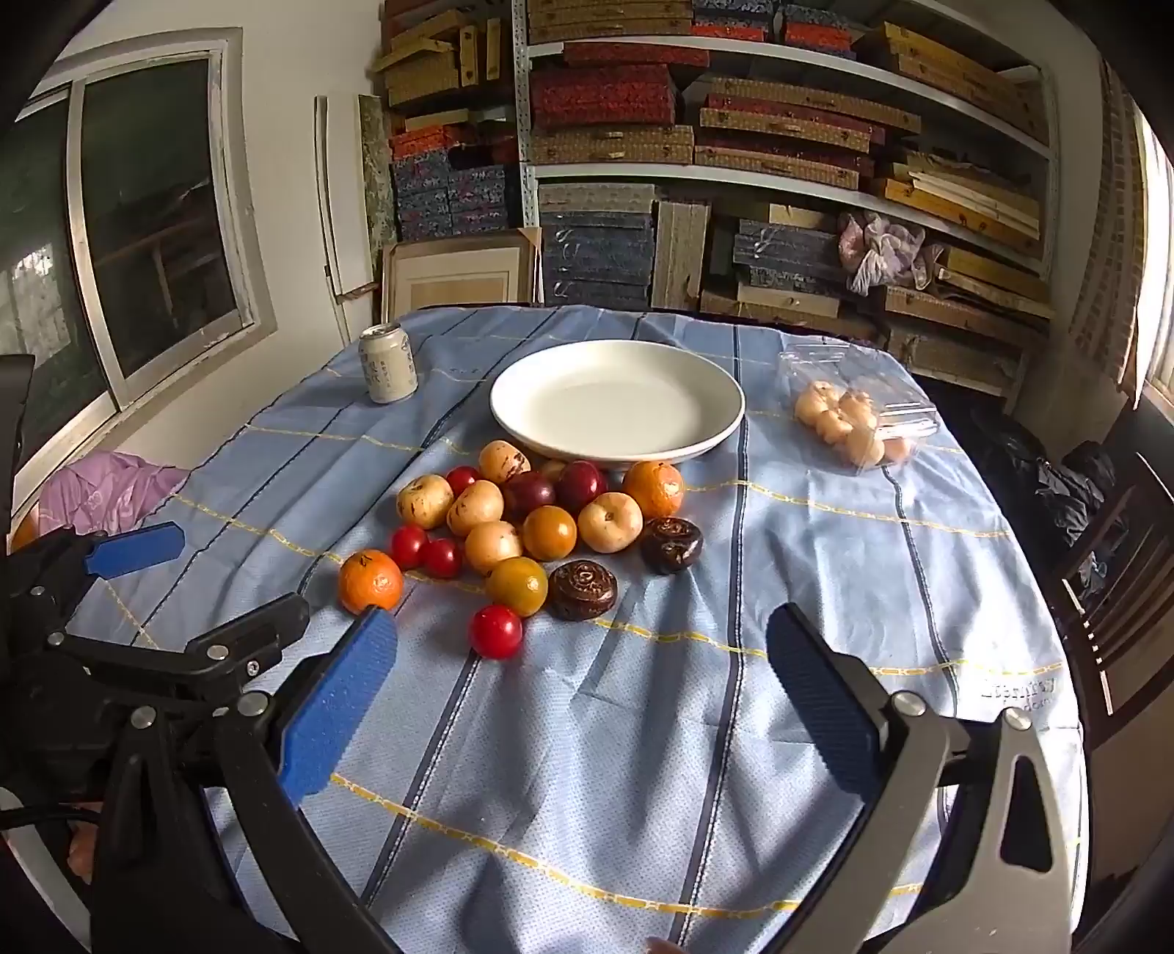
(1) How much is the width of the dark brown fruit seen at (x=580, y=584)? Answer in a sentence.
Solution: The span of the dark brown fruit seen at (x=580, y=584) from edge to edge is 4.2 cm.
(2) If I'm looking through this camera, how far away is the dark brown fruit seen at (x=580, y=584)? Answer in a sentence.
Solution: Relative to the camera, the dark brown fruit seen at (x=580, y=584) sits at a depth of 27.2 cm.
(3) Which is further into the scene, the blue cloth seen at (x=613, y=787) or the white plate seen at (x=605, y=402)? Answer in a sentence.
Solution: Given the blue cloth seen at (x=613, y=787) and the white plate seen at (x=605, y=402), the farther one from the lens is the white plate.
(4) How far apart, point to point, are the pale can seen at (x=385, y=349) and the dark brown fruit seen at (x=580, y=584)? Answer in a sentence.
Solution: The straight-line distance between the pale can seen at (x=385, y=349) and the dark brown fruit seen at (x=580, y=584) is 37.5 cm.
